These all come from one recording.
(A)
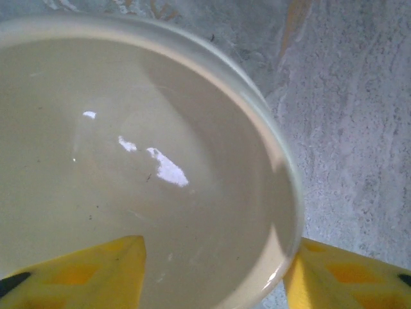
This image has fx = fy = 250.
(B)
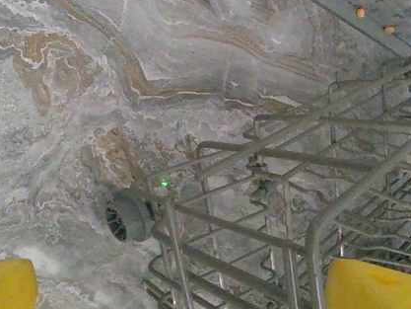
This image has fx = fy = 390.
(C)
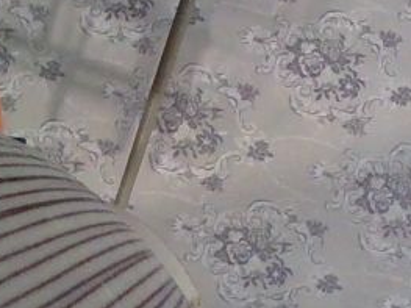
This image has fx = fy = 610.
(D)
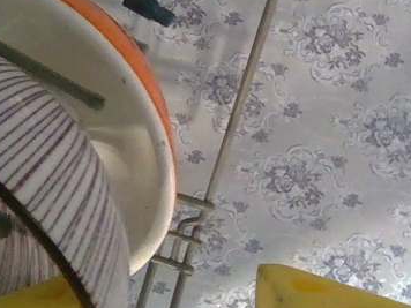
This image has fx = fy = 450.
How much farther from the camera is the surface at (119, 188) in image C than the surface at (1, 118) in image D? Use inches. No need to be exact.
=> 11 in
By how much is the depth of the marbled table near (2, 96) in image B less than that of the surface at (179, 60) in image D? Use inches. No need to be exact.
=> 6 in
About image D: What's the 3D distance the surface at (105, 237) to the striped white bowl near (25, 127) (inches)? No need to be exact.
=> roughly 1 in
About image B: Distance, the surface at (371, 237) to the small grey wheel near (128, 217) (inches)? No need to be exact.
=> roughly 16 in
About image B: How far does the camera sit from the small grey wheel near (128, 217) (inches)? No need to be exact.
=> roughly 9 in
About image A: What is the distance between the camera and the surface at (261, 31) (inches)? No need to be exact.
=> roughly 5 in
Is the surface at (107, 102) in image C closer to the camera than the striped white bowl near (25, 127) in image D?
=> no
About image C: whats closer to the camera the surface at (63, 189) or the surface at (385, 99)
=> the surface at (63, 189)
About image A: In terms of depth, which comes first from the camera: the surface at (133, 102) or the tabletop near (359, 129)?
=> the surface at (133, 102)
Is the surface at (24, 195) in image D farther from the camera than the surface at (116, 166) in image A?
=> no
